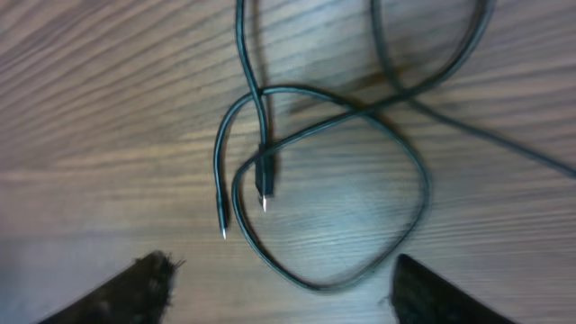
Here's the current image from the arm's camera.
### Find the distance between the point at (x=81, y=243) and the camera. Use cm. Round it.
29 centimeters.

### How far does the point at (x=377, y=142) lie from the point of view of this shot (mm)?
179 millimeters.

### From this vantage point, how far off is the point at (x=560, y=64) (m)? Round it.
0.14 meters.

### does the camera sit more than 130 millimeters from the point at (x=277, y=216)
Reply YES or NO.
YES.

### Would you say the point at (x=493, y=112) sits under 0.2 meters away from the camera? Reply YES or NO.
YES.

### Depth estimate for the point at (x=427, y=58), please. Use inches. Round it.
6 inches.

